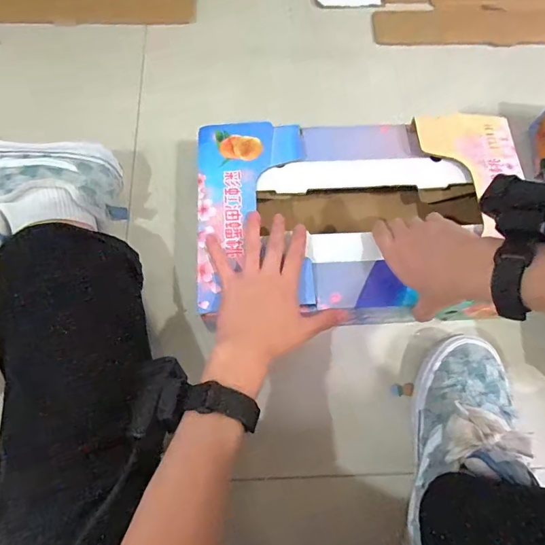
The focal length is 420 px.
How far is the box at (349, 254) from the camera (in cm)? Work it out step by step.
Opposite edges: (198, 176), (522, 176)
True span ≈ 41.9 cm
Span in pixels = 522 − 198 = 324 px
Distance = focal length × true span ÷ span in pixels = 420 × 41.9 ÷ 324 = 54.3 cm
